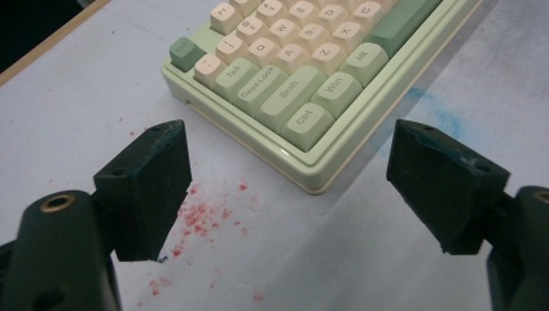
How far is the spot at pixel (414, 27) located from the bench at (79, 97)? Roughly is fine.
28 cm.
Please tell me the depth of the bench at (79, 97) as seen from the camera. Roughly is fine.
26 cm.
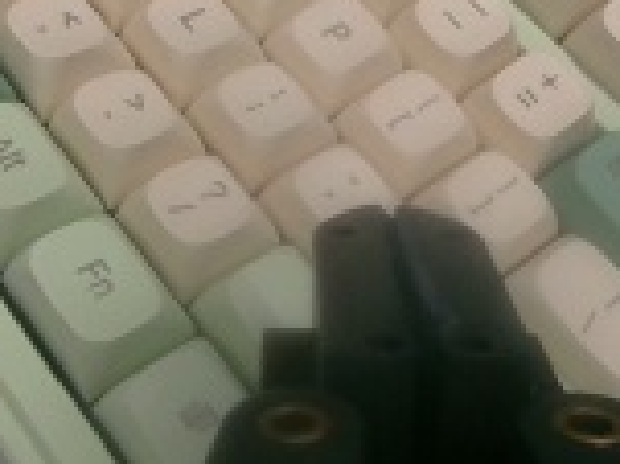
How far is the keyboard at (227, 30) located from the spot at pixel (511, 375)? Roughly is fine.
9 cm.
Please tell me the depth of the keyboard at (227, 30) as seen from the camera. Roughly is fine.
14 cm.
